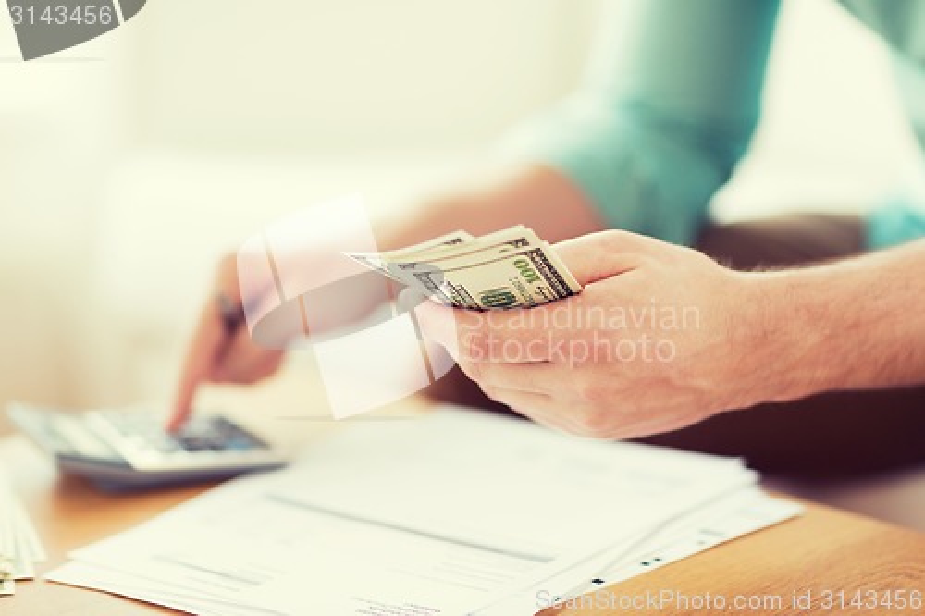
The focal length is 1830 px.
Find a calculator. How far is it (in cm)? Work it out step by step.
Location: (145, 444)
Edges: (12, 418), (282, 459)
Size in the image = √((282 - 12)² + (459 - 418)²) = 273 px
Actual size ≈ 13.5 cm
Depth = focal length × actual size / size in the image = 1830 × 13.5 / 273 = 90.5 cm
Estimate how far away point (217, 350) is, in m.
0.950
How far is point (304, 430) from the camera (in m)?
0.976
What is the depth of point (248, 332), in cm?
95.1
